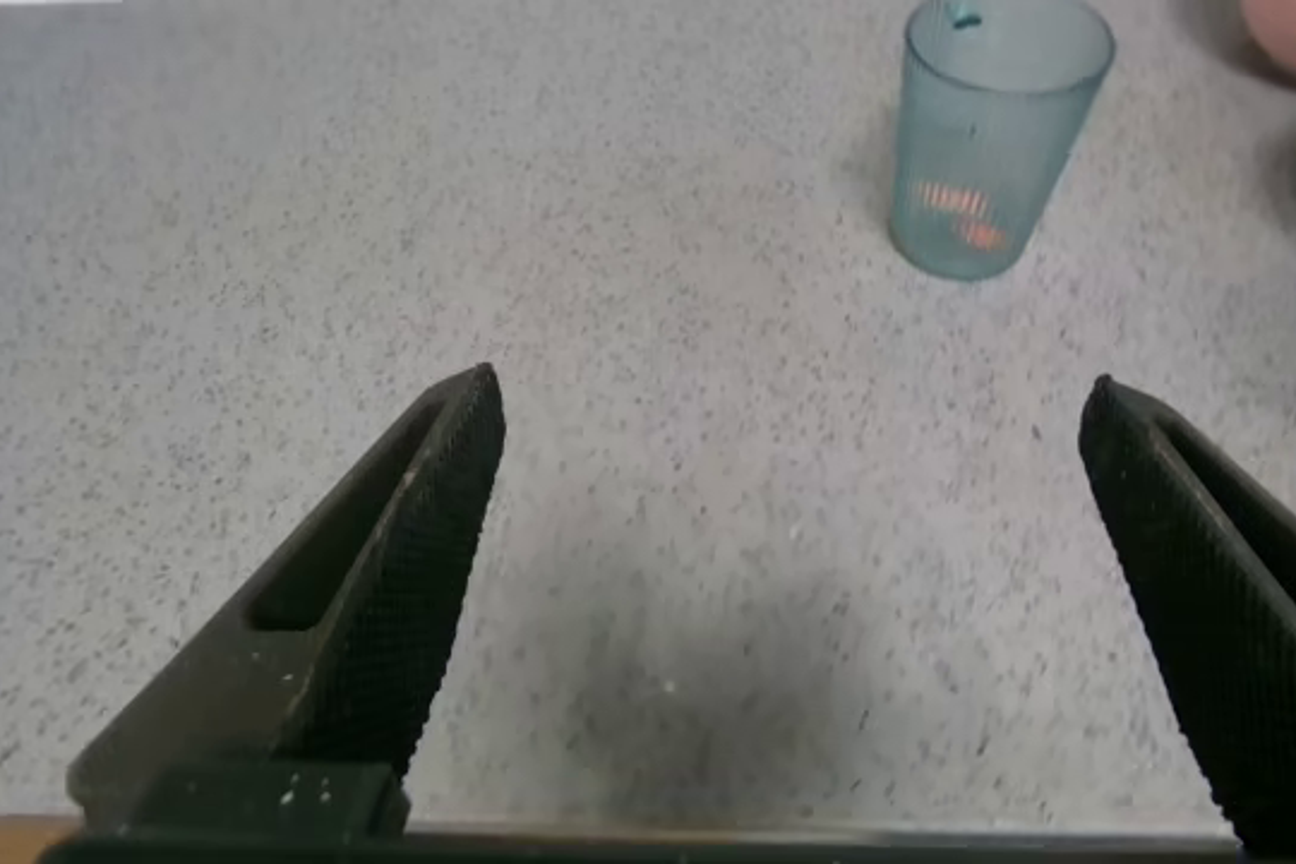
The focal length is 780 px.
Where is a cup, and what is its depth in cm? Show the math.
Pixel: (1006, 58)
Opposite edges: (897, 130), (1072, 144)
Size in the image = √((1072 - 897)² + (144 - 130)²) = 176 px
Actual size ≈ 7.3 cm
Depth = focal length · actual size / size in the image = 780 · 7.3 / 176 = 32.4 cm
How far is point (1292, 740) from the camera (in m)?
0.07
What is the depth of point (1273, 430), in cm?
33.3
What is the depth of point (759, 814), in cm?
26.0
